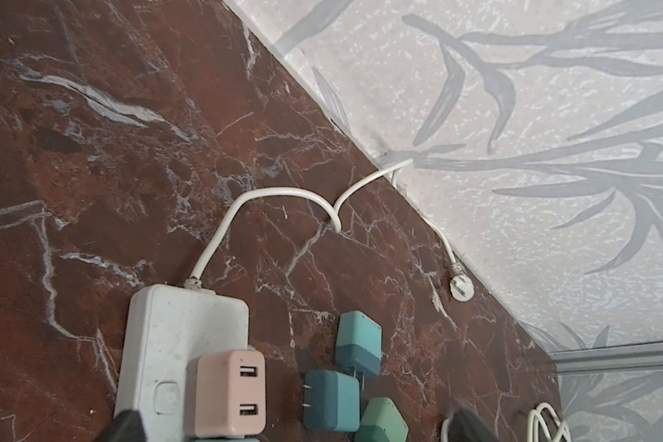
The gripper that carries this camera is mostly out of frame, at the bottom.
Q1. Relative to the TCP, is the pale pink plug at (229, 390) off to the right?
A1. No

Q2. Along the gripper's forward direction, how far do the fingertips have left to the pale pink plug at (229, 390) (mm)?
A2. 97 mm

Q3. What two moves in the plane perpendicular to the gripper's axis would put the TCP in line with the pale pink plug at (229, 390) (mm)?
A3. Left 36 mm, down 105 mm

